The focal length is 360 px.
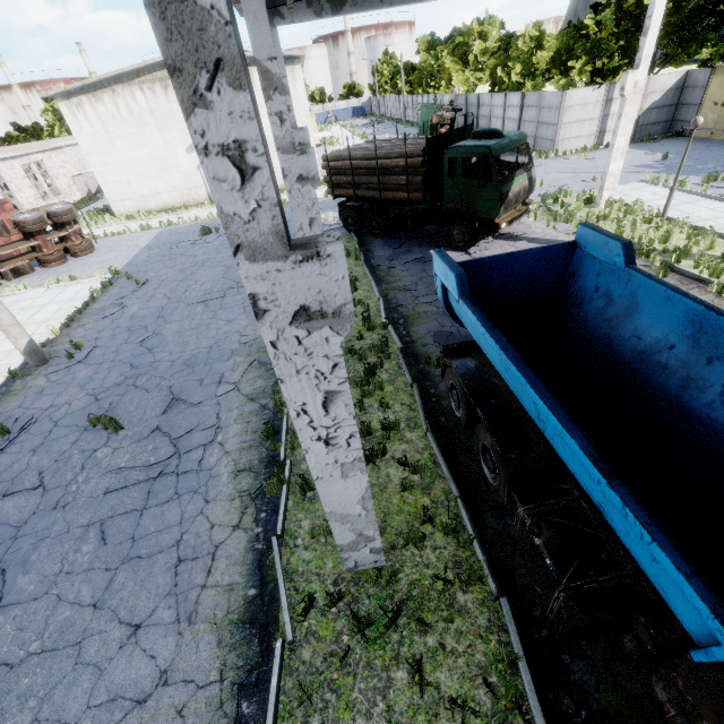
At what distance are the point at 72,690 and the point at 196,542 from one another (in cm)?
211

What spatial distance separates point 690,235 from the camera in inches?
470

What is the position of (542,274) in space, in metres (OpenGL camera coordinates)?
(3.44, 1.67, -6.90)

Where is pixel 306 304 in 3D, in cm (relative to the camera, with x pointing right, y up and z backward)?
(-43, 44, -278)

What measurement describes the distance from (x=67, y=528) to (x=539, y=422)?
8.25 m

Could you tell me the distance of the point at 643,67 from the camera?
524 inches

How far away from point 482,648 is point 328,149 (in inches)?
1333

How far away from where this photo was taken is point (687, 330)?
189 inches

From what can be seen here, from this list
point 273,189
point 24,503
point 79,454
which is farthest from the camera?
point 79,454

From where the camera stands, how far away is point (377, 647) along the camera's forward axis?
4.66 m

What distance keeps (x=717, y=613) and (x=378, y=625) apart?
3.88 m

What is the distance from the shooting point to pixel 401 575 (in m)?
5.30

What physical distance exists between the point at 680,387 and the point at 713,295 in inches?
300

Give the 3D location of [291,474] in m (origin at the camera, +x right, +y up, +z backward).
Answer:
(-1.36, -2.17, -6.99)

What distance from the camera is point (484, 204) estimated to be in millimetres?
12719

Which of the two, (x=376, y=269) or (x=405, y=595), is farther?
(x=376, y=269)

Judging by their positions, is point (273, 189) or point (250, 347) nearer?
point (273, 189)

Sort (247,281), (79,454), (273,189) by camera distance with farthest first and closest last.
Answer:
(79,454) > (247,281) > (273,189)

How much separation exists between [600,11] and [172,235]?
30.3 metres

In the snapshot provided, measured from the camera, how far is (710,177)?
654 inches

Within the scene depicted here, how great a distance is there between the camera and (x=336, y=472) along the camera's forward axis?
13.2 ft

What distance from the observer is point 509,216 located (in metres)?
13.1

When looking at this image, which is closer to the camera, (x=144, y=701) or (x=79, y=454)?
(x=144, y=701)
